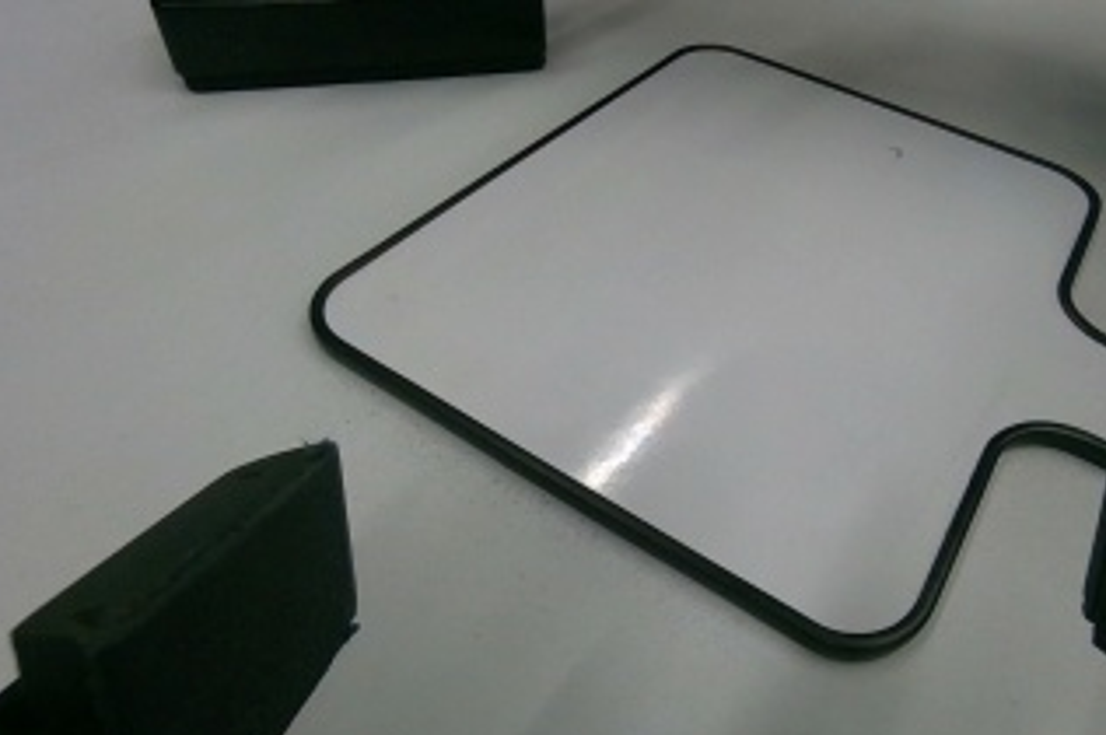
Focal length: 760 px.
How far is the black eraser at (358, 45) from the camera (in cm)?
24.9
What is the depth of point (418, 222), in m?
0.214
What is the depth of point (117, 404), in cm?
17.2
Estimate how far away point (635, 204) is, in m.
0.229
